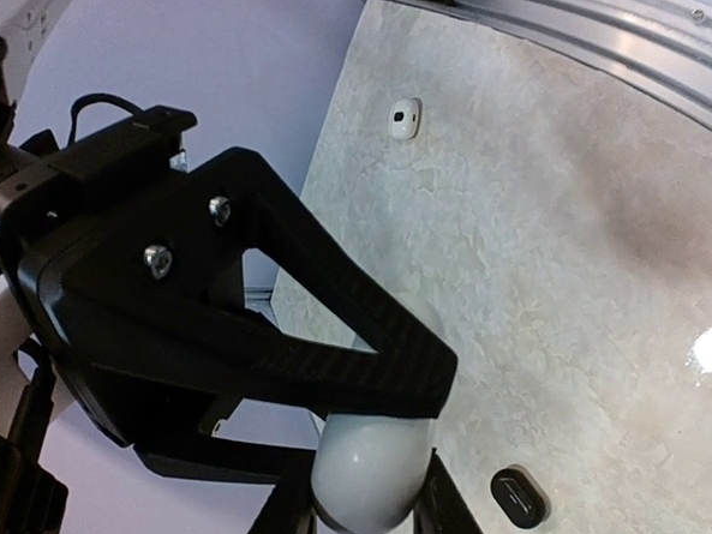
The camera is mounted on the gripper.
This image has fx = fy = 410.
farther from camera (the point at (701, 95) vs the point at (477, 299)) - The point at (477, 299).
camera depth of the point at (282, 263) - 10.1cm.
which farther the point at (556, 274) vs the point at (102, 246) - The point at (556, 274).
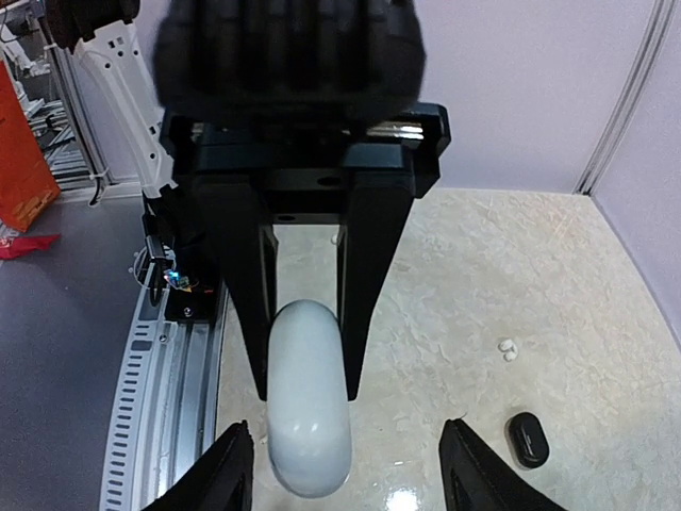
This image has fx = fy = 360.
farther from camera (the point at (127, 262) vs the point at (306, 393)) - The point at (127, 262).
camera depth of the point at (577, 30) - 44.2cm.
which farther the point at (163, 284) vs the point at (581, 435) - The point at (163, 284).
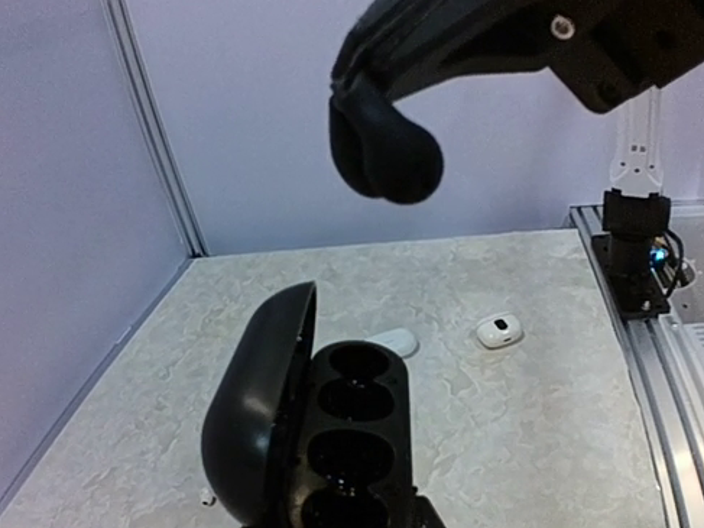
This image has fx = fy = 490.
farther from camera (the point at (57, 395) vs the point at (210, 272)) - The point at (210, 272).
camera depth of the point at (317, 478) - 8.2cm.
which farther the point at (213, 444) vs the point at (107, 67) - The point at (107, 67).
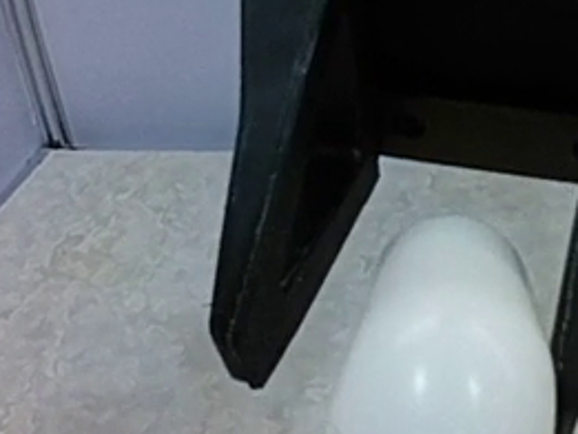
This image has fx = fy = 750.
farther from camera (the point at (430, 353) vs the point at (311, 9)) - The point at (311, 9).
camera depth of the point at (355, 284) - 65.5cm.
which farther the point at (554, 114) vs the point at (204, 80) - The point at (204, 80).
